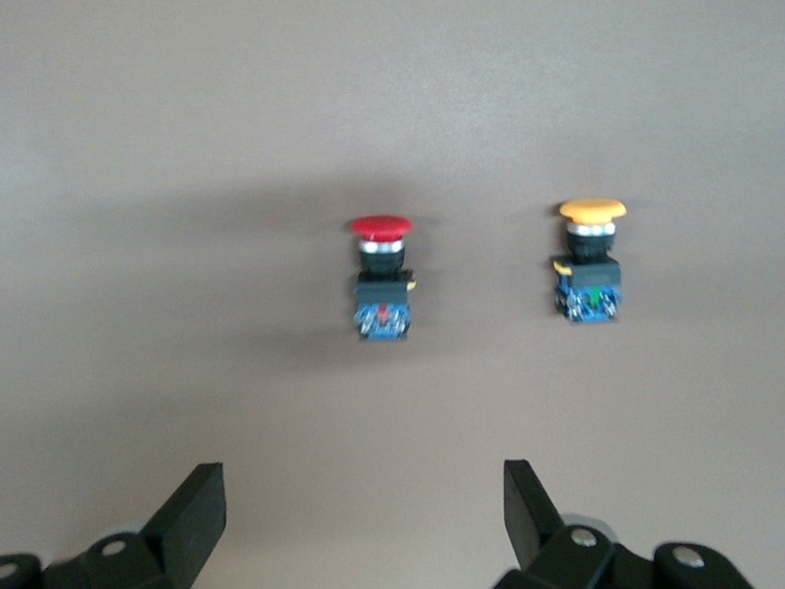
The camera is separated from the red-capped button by 29.1 cm.
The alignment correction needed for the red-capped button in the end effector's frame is 0.3 cm right and 8.6 cm up.
